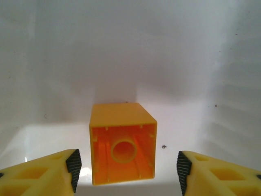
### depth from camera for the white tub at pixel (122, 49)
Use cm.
The depth is 10.7 centimeters.

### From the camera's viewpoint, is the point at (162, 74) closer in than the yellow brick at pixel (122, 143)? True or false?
false

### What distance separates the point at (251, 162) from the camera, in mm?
About 95 millimeters.

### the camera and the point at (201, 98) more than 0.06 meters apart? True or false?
true

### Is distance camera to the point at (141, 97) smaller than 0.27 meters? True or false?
true

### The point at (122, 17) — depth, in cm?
10.2 centimeters or so.

